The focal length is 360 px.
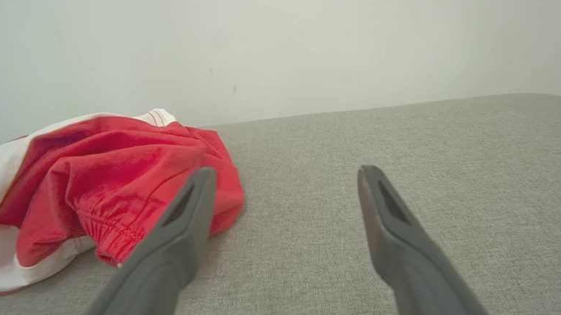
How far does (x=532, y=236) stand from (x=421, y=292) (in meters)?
0.211

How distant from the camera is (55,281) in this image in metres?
0.255

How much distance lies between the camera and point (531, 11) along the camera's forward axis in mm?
528

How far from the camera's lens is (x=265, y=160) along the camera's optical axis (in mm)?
359

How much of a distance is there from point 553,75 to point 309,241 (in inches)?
22.39

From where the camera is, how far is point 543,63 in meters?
0.558

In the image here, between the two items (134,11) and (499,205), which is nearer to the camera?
(499,205)

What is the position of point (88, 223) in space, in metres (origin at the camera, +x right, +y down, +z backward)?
(-0.111, 0.039, -0.211)

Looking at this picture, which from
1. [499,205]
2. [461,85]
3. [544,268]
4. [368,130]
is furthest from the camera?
[461,85]

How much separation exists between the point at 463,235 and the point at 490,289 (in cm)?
4.4

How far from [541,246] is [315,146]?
21.4 centimetres

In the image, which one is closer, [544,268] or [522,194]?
[544,268]

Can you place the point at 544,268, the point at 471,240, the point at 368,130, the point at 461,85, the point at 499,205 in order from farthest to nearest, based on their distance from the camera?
the point at 461,85 > the point at 368,130 > the point at 499,205 > the point at 471,240 > the point at 544,268

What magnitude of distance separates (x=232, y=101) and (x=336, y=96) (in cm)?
18.1

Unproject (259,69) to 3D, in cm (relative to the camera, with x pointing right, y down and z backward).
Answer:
(-3.3, -14.9, -61.0)

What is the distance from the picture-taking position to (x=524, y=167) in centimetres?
29.1

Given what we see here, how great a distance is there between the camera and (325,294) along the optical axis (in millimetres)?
214

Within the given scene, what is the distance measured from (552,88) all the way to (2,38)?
937mm

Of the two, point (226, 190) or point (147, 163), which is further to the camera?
point (226, 190)

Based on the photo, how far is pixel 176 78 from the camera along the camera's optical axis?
0.631 metres

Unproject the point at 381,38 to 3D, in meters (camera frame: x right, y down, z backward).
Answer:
(0.164, -0.190, -0.569)

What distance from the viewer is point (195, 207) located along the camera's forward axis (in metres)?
0.094

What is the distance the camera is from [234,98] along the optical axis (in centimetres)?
63.7
